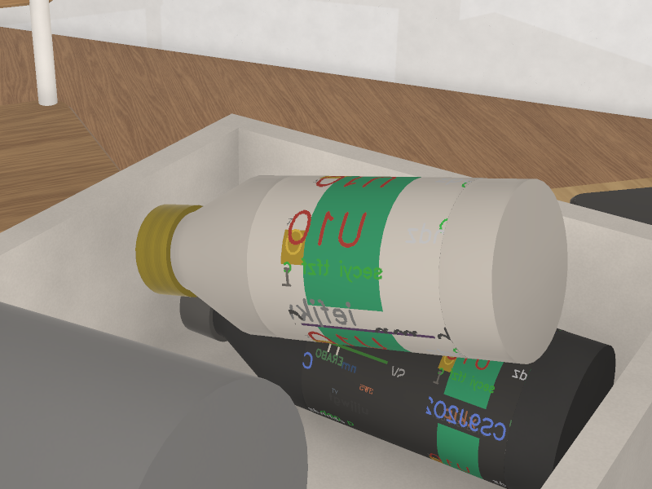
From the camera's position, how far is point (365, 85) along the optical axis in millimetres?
3183

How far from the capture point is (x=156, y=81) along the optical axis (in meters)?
3.173

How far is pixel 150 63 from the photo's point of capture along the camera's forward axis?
3294 millimetres

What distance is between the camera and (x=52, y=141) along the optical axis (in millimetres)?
1635

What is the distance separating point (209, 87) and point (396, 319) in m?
2.881

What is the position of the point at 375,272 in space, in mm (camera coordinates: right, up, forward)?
(13, -8, 311)

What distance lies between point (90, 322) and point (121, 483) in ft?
0.603

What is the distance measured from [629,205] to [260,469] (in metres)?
0.339

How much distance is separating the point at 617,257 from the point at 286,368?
11.4 centimetres

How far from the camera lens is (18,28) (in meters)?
3.536

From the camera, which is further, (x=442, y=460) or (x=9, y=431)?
(x=442, y=460)

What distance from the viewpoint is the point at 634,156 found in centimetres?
280.6

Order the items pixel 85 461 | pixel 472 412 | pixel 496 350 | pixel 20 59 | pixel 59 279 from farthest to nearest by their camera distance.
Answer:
1. pixel 20 59
2. pixel 59 279
3. pixel 472 412
4. pixel 496 350
5. pixel 85 461

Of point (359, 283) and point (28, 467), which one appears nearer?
point (28, 467)

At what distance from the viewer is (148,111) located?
2977 mm

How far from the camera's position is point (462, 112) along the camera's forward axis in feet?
9.944

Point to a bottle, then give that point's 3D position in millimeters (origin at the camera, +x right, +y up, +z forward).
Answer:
[372, 262], at (12, -5, 312)

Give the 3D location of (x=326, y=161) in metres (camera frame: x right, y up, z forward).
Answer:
(0.000, 0.030, 0.428)
